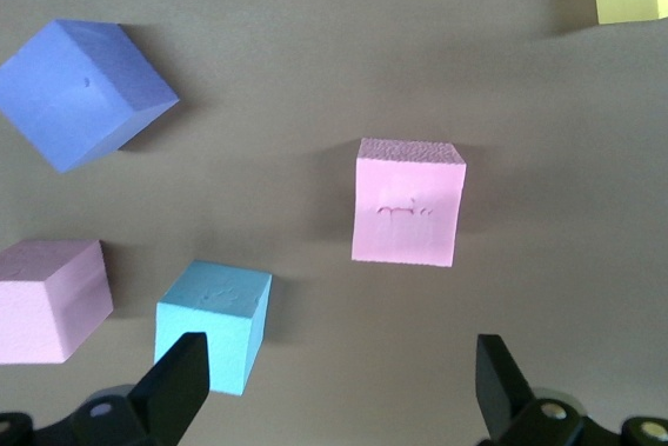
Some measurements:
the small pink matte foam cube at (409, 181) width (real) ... 58 mm
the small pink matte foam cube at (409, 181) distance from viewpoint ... 256 mm
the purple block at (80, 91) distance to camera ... 242 mm
